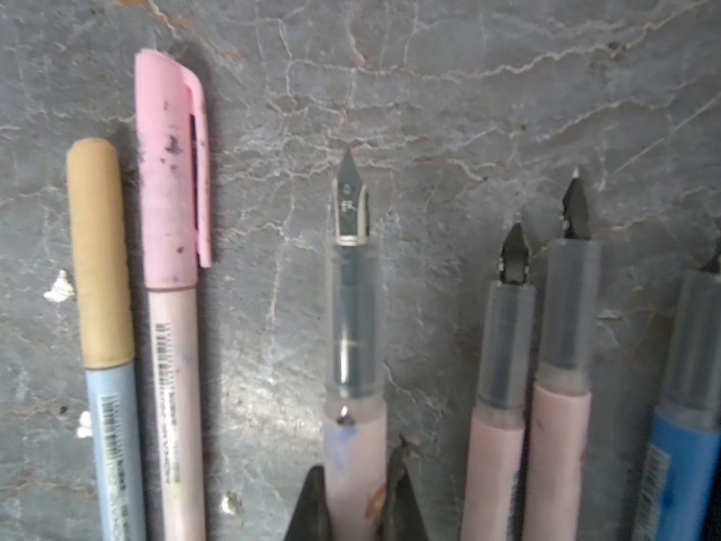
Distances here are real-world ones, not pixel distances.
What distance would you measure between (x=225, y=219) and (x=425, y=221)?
55 mm

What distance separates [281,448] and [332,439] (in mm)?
43

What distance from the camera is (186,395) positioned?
11.3 centimetres

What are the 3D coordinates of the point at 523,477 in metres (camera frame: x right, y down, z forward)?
(0.040, 0.047, 0.105)

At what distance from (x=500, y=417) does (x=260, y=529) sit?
7.5 centimetres

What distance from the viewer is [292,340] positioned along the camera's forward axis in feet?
0.377

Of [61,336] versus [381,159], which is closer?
[381,159]

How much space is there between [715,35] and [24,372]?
206mm

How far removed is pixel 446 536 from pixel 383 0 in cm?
13.0

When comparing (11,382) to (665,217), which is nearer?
(665,217)

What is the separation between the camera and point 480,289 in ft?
0.345

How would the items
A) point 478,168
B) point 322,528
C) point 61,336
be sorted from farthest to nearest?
point 61,336
point 478,168
point 322,528

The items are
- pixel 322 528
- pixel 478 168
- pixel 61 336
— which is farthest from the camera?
pixel 61 336

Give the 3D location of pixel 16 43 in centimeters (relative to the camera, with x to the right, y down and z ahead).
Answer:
(-10.6, -6.5, 12.4)

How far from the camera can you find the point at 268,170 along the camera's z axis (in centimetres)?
11.2

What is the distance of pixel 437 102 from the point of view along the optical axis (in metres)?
0.103

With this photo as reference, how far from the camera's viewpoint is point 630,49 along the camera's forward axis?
94 millimetres

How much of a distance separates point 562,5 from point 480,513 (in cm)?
11.2

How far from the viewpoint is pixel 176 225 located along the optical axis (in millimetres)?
107

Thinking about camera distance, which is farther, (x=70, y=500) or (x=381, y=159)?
(x=70, y=500)

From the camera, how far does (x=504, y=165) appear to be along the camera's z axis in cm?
10.1

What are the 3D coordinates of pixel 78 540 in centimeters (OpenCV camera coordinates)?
(-9.0, 8.0, 13.5)

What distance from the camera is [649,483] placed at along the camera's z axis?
0.095m
